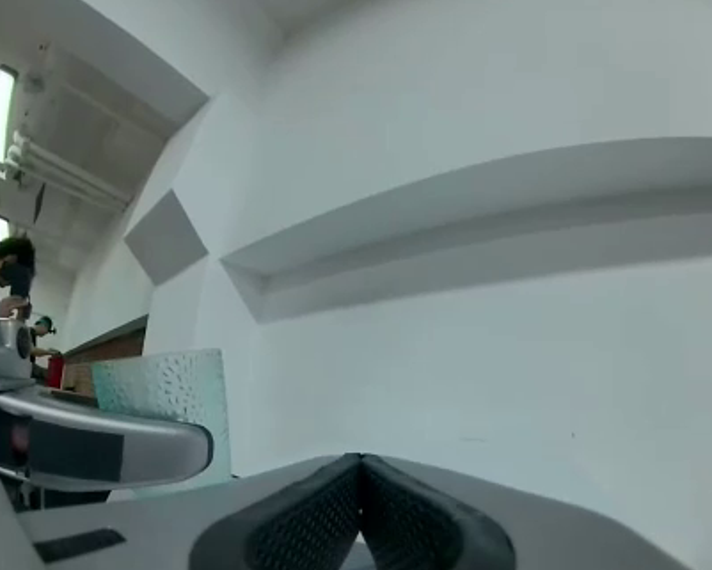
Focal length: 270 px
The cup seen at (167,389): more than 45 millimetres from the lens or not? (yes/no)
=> Yes
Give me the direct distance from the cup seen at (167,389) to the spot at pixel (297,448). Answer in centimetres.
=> Best guess: 56 centimetres.
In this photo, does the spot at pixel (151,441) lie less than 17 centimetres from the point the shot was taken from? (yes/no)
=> Yes
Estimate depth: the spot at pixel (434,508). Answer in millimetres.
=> Approximately 58 millimetres.
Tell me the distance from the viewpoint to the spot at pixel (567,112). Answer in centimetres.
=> Roughly 35 centimetres from the viewpoint.
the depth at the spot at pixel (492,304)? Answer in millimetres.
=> The depth is 454 millimetres.
